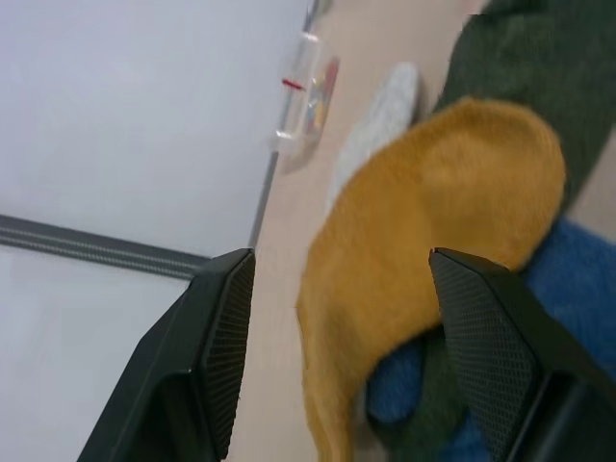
Query: Give a pixel on the mustard sock, and its distance along the optical axis in cm.
Result: (424,242), 12.1 centimeters
Query: Is distance camera to the point at (352,423) smaller than 8 centimeters?
Result: Nope.
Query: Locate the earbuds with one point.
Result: I don't see the earbuds anywhere in the frame.
Query: Which is further off, the point at (91,170) or the point at (343,292)? Answer in a sentence.
Result: Between the point at (91,170) and the point at (343,292), the one lying at greater depth is the point at (91,170).
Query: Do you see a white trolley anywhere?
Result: Nope.
